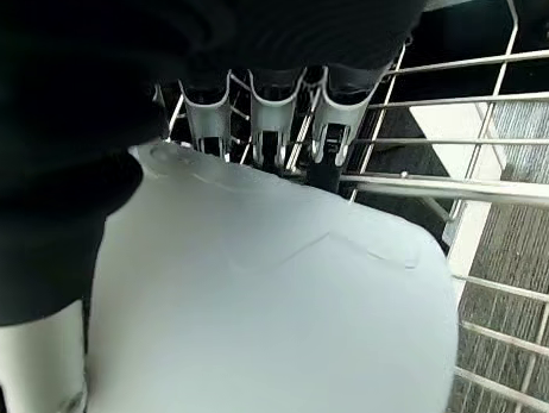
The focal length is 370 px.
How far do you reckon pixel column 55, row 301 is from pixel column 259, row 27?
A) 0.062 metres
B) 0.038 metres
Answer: A)
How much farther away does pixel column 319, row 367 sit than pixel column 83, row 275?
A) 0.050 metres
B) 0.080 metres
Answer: A)
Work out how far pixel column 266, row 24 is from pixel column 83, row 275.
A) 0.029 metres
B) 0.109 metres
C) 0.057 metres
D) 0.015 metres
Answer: C)
